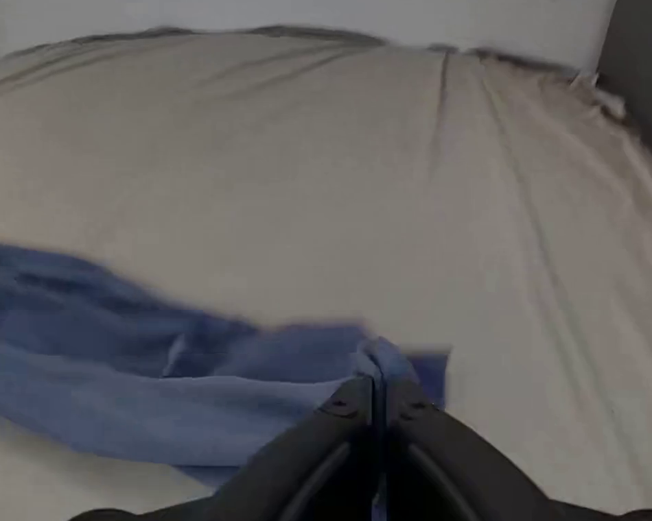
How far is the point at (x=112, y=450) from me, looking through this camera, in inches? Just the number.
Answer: 10
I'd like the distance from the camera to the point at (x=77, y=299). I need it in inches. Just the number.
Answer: 14
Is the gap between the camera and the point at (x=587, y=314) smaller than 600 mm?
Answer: yes
